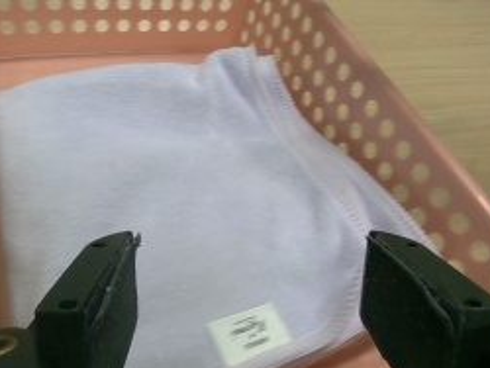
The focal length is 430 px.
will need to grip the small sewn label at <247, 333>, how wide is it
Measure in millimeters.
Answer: 18 mm
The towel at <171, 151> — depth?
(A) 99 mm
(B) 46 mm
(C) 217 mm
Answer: (C)
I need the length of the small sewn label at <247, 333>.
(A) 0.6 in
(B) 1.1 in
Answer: (B)
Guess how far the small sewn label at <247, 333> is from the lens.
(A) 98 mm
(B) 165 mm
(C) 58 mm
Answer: (B)
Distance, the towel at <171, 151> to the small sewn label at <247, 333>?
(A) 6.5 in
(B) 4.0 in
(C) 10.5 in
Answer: (B)
